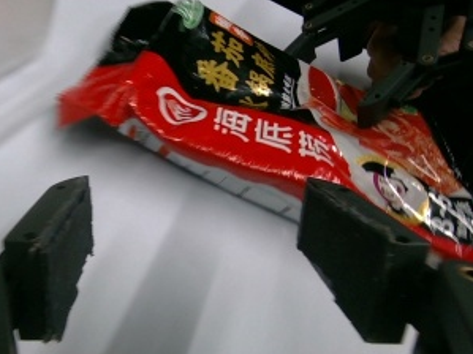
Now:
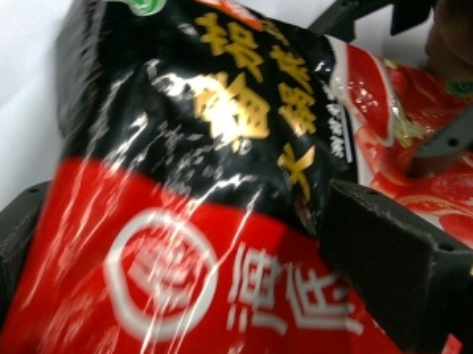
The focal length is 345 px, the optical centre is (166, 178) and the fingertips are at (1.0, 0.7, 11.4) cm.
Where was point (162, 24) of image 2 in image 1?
[195, 34]
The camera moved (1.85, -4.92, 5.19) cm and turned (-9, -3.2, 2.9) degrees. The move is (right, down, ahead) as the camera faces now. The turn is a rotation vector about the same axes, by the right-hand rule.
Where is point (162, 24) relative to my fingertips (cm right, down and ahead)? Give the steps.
Same point in image 1: (195, 34)
Lens distortion: small
With the camera's turn undone = (195, 34) rotated by (9, 3.2, -2.9) degrees = (208, -38)
Parallax in y = -38 − 24 = -62 px
Pixels from centre = -38 − 178 = -216 px
Depth = (focal length × move down − pixels from centre × move ahead) / parallax = (345 × (-4.92) − (-216) × 5.19) / (-62) = (-1697.4 − (-1121.04)) / (-62) = -576.36 / (-62) = 9.3 cm
Right of the camera = (x − centre x) × depth / focal length = (162 − 166) × 9.3 / 345 = -0.1 cm
Down from the camera = (y − centre y) × depth / focal length = (24 − 178) × 9.3 / 345 = -4.2 cm
Offset = (right, down, depth) − fingertips = (-0.1, -4.2, 9.3) − (1.0, 0.7, 11.4) = (-1.1, -4.9, -2.1) cm
Would closing now pinch that exact spot? no
